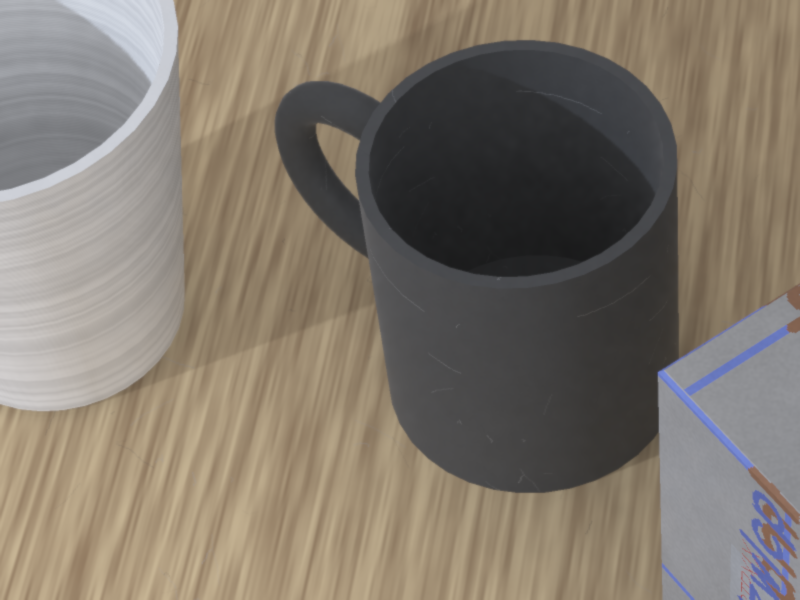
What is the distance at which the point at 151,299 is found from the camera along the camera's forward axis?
624mm

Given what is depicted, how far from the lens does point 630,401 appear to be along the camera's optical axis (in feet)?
1.973

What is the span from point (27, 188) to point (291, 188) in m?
0.130

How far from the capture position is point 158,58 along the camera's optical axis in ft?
1.987

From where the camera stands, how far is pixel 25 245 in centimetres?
57.5

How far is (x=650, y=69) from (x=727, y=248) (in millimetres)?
62

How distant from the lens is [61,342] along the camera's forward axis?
61.4cm

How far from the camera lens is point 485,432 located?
1.968 feet

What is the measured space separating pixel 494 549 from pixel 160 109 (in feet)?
0.419

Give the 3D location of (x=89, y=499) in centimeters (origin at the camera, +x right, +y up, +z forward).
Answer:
(-7.4, -4.7, 62.7)

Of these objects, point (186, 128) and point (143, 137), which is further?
point (186, 128)

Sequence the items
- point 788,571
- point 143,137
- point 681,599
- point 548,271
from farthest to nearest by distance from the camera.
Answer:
point 548,271
point 143,137
point 681,599
point 788,571

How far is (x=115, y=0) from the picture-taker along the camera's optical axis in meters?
0.614

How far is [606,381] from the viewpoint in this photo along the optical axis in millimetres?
589

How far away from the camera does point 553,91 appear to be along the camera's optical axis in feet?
1.979

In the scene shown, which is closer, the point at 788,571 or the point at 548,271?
the point at 788,571

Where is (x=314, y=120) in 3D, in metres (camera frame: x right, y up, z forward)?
(-0.020, 0.041, 0.610)

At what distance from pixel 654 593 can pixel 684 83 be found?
0.153m

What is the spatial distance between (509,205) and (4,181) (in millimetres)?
128

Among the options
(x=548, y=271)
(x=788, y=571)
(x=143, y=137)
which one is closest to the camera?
(x=788, y=571)

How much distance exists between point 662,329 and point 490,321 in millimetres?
50

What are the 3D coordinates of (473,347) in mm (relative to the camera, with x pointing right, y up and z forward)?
(16, -10, 574)
